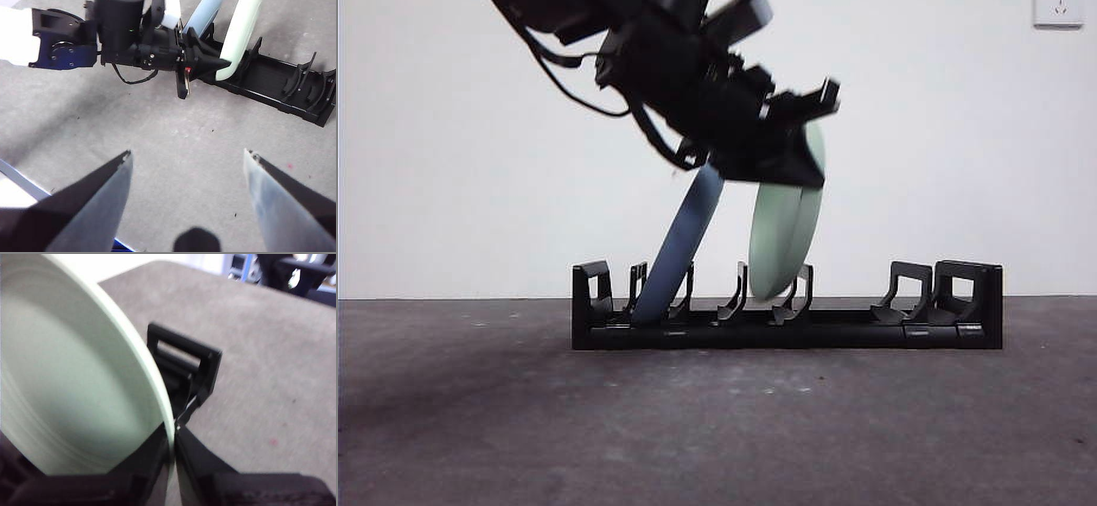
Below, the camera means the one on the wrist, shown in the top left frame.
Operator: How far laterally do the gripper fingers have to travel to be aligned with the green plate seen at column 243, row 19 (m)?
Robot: right: 0.078 m
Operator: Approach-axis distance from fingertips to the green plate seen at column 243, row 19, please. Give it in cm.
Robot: about 33.0 cm
